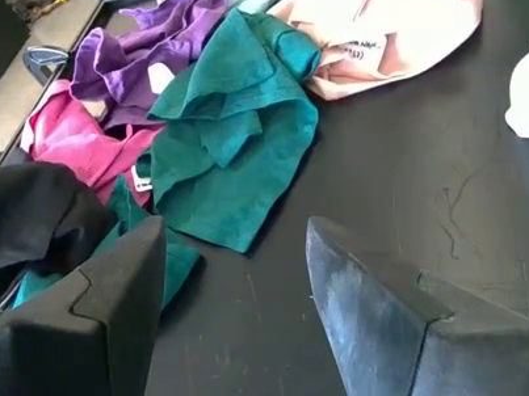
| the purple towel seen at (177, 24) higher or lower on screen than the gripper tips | Higher. |
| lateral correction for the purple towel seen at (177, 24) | Left by 3.8 centimetres. |
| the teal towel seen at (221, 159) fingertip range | 24.2 centimetres. |
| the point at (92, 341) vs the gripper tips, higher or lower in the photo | Lower. |
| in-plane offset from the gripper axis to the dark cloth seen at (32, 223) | Left by 13.8 centimetres and down by 9.5 centimetres. |
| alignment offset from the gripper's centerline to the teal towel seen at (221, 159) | Right by 0.4 centimetres and down by 6.1 centimetres. |
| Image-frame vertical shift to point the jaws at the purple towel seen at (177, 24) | Up. |
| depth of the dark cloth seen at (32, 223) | 31.6 centimetres. |
